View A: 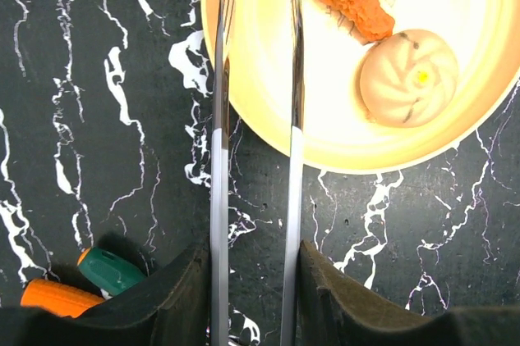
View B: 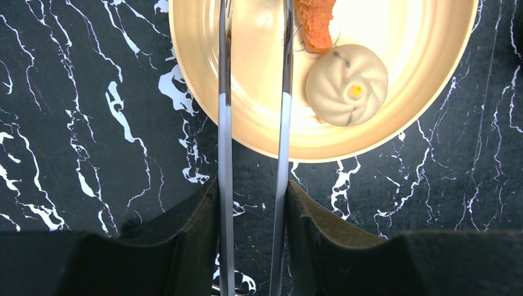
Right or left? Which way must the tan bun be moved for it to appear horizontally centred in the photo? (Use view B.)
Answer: left
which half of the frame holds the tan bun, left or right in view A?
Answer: right
